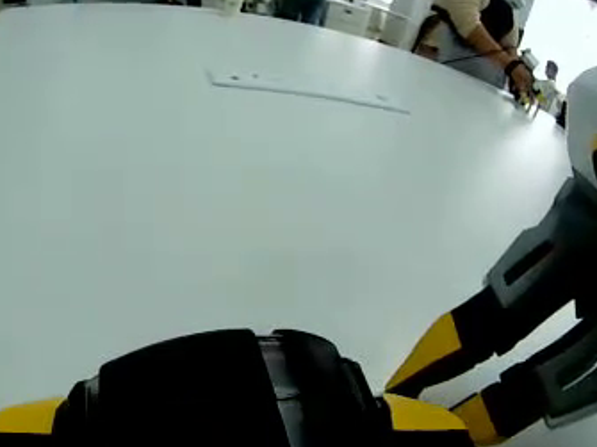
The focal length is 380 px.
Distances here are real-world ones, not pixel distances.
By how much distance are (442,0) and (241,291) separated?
4.980 feet

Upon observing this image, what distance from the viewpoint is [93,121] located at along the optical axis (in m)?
0.295

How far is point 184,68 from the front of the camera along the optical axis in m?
0.457

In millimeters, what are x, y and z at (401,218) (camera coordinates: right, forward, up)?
(88, 313, 5)

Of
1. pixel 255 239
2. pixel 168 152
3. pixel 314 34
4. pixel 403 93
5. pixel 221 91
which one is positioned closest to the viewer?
pixel 255 239

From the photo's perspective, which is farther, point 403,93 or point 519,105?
point 519,105

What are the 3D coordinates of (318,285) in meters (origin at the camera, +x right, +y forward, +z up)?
(0.012, 0.225, -0.037)

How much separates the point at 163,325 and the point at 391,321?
13.3cm

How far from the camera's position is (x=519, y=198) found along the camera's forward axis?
456 mm

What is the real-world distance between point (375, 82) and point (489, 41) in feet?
2.923

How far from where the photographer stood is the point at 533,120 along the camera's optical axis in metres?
1.113

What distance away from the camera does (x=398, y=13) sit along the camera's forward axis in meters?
5.195

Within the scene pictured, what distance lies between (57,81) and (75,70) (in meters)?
0.042

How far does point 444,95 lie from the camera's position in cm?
78.8

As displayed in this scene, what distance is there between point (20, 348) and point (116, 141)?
19.7cm

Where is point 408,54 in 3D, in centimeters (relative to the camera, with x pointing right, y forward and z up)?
(39.4, 115.8, 56.6)

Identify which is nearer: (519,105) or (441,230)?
(441,230)

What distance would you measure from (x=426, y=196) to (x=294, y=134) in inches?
5.76

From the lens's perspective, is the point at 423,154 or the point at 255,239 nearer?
the point at 255,239

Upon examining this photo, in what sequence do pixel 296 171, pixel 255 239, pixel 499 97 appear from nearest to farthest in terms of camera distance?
pixel 255 239 → pixel 296 171 → pixel 499 97

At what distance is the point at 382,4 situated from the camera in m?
5.265

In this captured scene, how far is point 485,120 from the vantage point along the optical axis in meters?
0.746

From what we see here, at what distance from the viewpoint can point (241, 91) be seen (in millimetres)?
434
